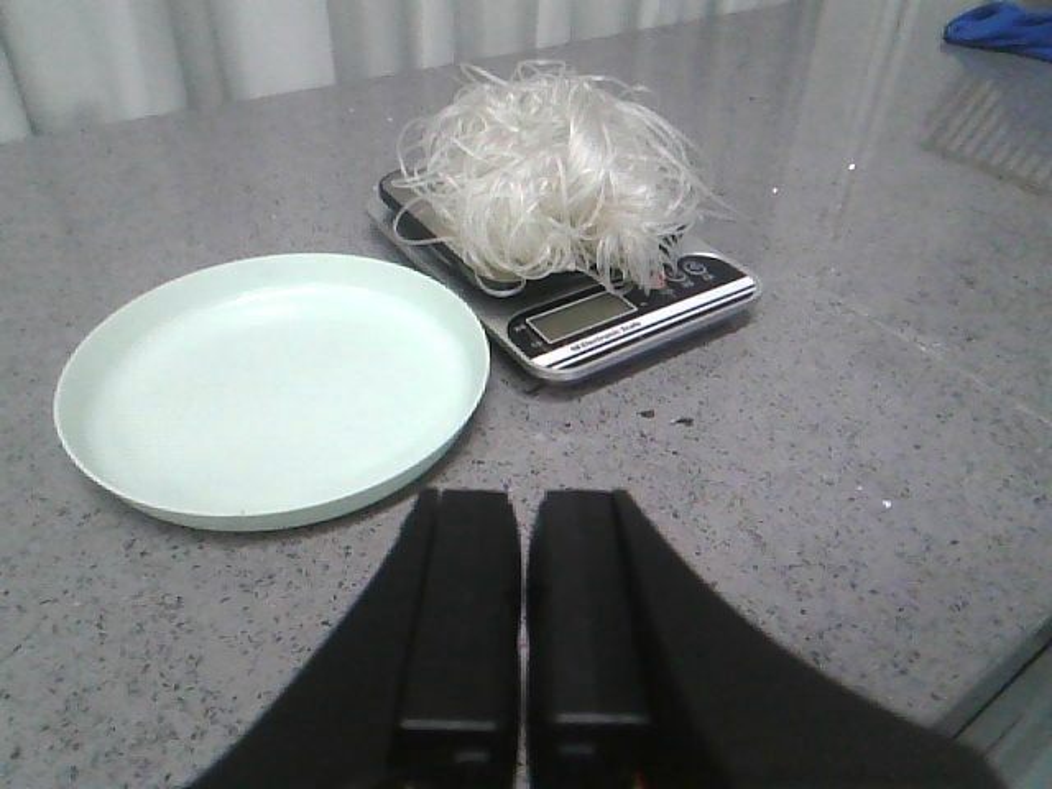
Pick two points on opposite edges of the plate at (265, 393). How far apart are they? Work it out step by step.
Real span ≈ 17.7 cm
Edges: (54, 419), (487, 365)
Span in the image = √((487 - 54)² + (419 - 365)²) = 436 px
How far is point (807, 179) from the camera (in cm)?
58.4
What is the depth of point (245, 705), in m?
0.255
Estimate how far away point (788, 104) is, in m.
0.708
